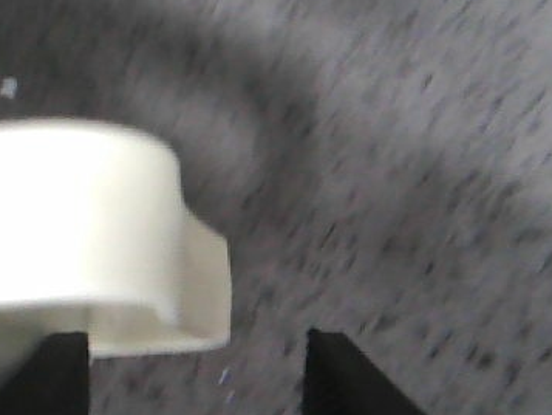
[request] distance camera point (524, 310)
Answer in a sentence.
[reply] Seen from the camera, point (524, 310) lies at a depth of 6.1in.
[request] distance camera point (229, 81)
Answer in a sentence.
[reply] Seen from the camera, point (229, 81) lies at a depth of 6.9in.
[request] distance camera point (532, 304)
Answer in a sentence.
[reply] Seen from the camera, point (532, 304) lies at a depth of 6.1in.
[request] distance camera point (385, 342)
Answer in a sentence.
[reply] Seen from the camera, point (385, 342) lies at a depth of 6.1in.
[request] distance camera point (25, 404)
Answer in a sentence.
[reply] Seen from the camera, point (25, 404) lies at a depth of 3.4in.
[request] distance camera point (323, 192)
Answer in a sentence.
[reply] Seen from the camera, point (323, 192) lies at a depth of 6.5in.
